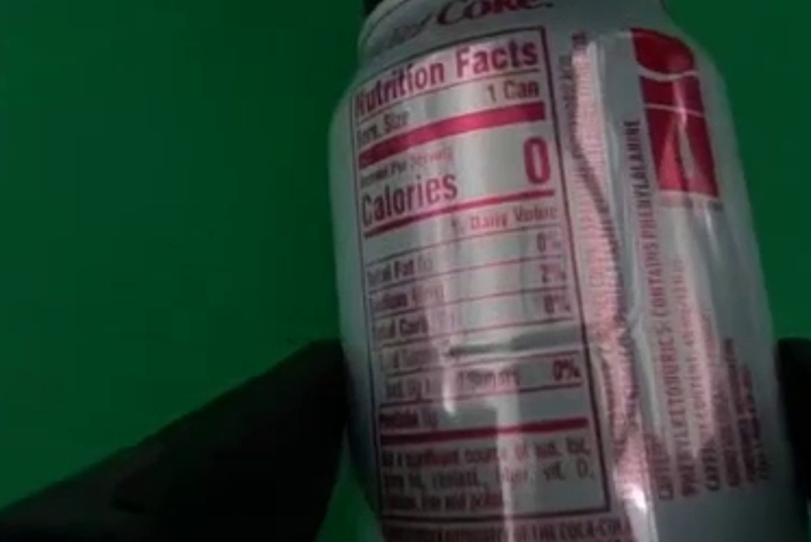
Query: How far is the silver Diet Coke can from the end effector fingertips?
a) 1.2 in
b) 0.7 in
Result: a)
